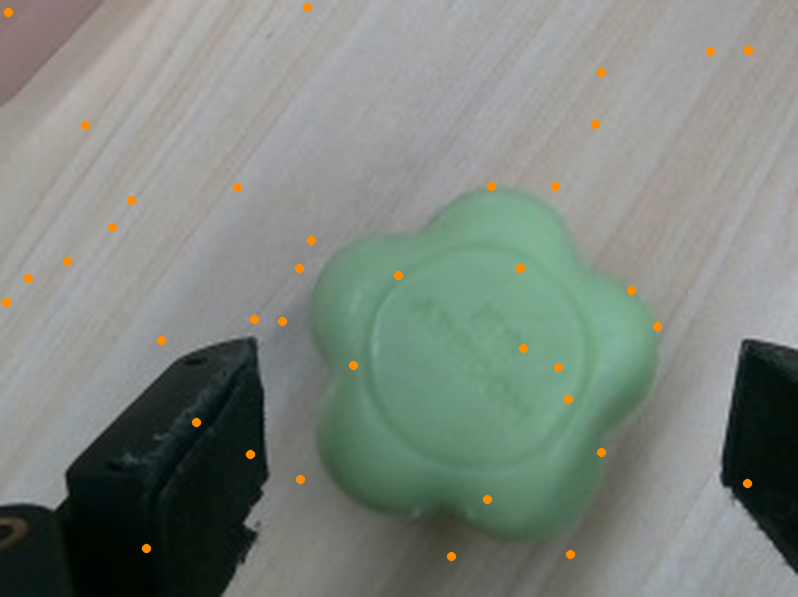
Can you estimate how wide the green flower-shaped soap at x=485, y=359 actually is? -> roughly 0.060 m
